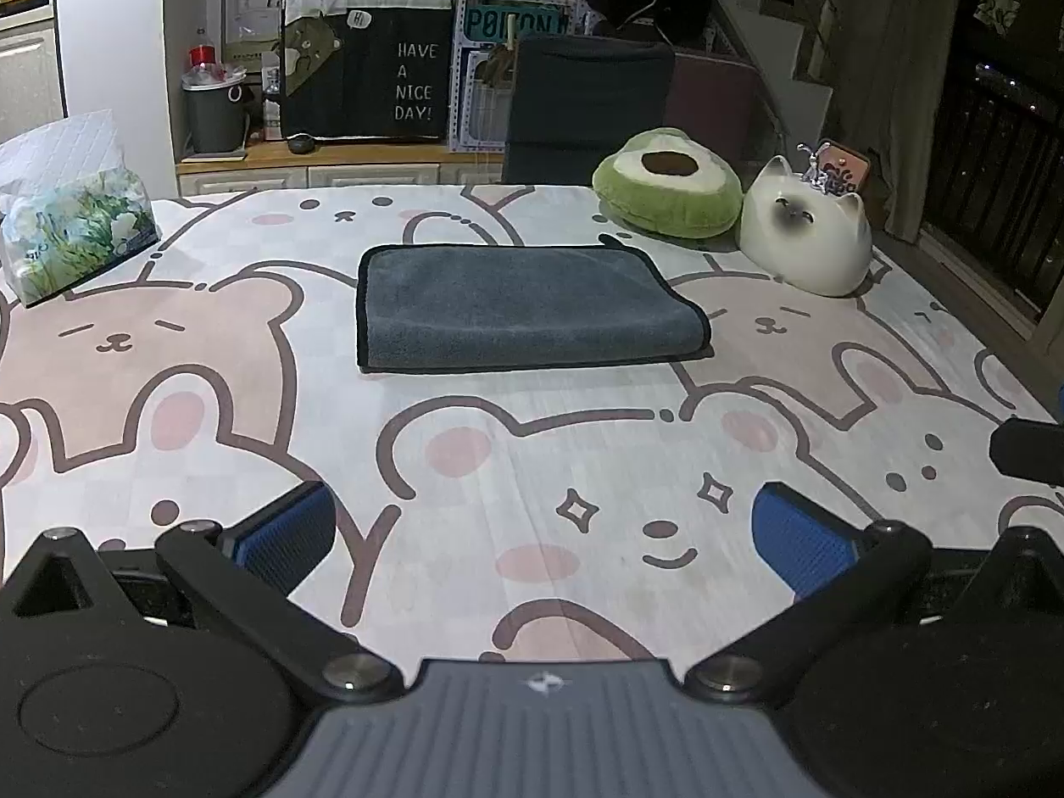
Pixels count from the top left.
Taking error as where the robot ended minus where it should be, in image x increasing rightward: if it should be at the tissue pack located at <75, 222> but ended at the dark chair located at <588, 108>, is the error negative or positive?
Positive.

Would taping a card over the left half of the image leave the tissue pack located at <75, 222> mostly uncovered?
No.

